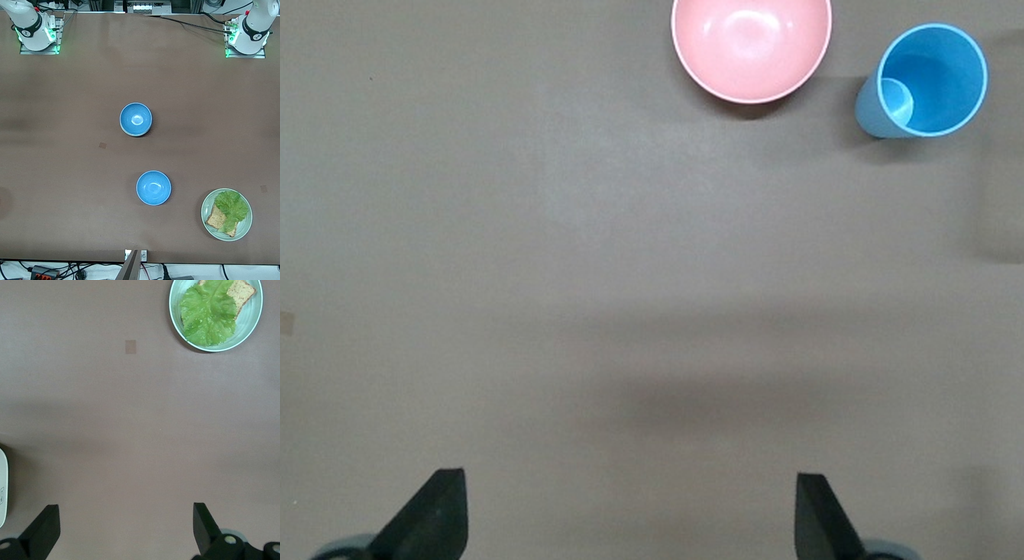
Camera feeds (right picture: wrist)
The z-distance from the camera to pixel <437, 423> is 583 mm.
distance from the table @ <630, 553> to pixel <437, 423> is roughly 243 mm
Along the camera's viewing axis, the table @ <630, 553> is 586 mm out.
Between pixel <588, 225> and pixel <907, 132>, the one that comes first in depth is pixel <907, 132>.
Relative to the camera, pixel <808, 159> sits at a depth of 530 mm.
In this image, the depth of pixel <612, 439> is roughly 573 mm.
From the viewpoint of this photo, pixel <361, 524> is 602 mm away.
